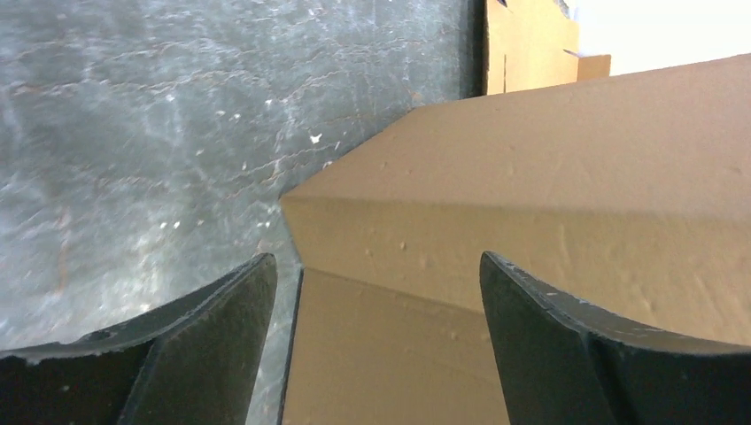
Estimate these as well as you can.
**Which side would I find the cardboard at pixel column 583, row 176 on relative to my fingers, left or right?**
right

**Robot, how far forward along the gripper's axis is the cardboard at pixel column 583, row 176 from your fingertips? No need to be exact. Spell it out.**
thirty-seven millimetres

